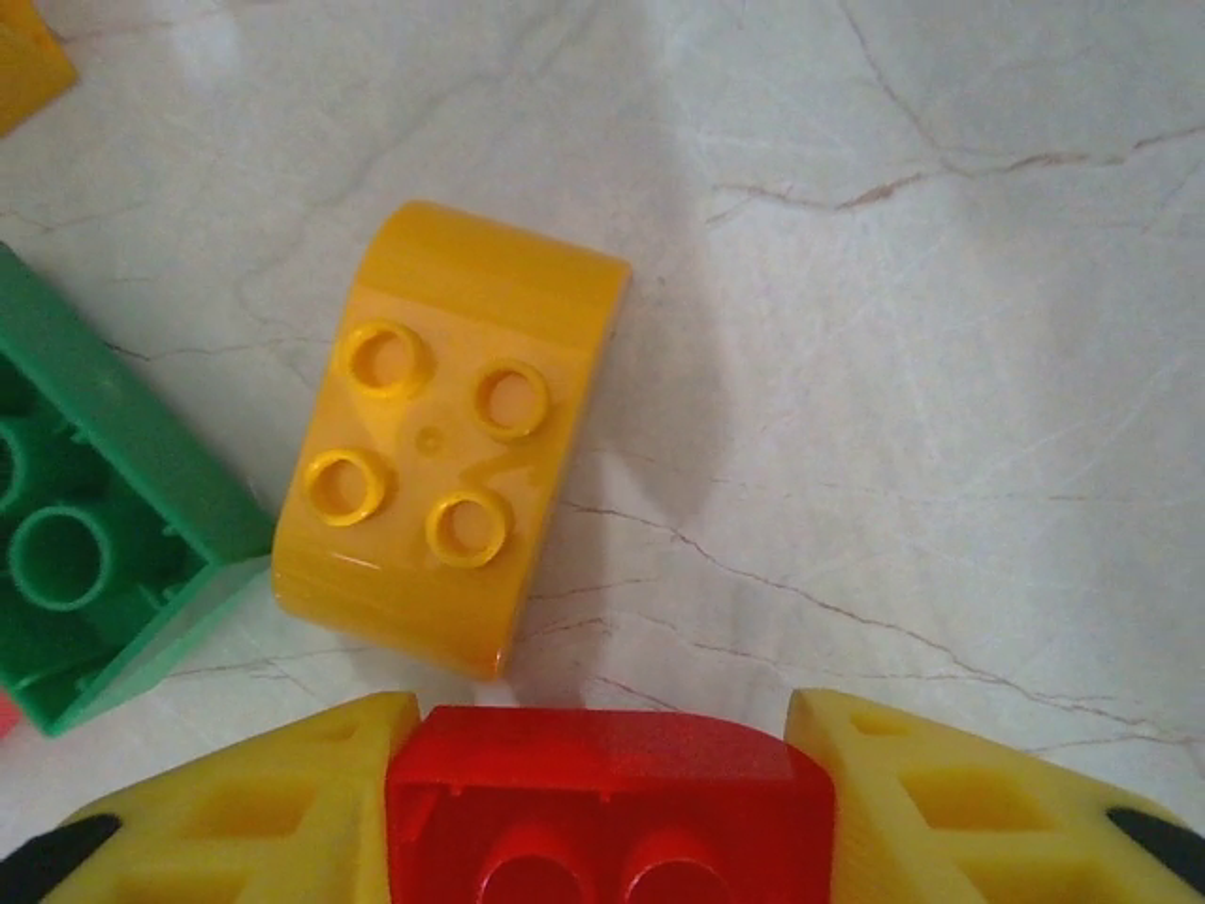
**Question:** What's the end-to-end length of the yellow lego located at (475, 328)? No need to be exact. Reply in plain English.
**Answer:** The estimated length of the yellow lego located at (475, 328) is 56 mm.

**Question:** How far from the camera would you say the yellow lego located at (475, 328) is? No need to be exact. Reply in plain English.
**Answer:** The image puts the yellow lego located at (475, 328) at a depth of 90 mm.

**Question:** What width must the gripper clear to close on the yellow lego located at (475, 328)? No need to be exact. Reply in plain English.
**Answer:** The real-world width of the yellow lego located at (475, 328) is close to 32 mm.

